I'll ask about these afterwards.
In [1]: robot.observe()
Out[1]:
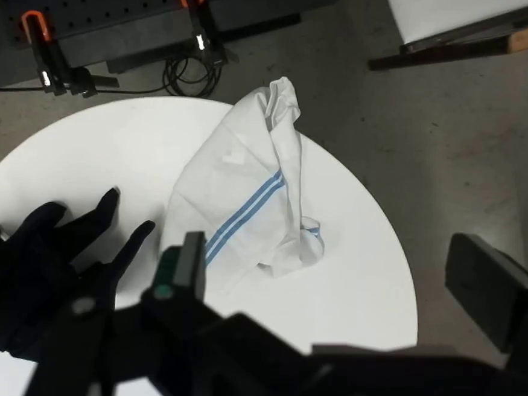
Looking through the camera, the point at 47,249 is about 66 centimeters away.
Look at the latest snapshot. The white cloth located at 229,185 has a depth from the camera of 75 centimeters.
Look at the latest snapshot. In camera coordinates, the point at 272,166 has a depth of 74 centimeters.
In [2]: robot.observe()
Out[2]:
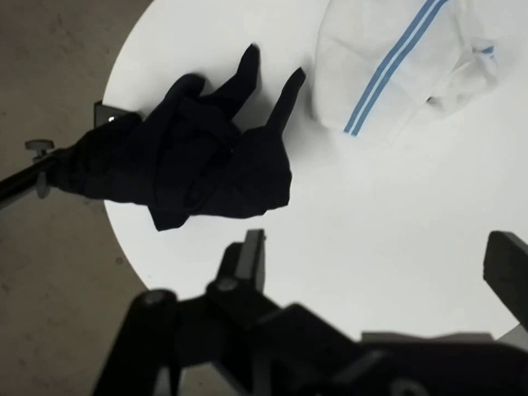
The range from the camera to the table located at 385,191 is 72 centimeters.
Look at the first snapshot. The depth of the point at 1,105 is 157 centimeters.
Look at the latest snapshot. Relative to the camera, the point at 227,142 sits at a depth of 51 centimeters.
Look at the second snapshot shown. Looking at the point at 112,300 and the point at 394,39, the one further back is the point at 112,300.
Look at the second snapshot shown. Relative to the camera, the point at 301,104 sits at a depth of 68 centimeters.
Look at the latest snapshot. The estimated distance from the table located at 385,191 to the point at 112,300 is 181 centimeters.
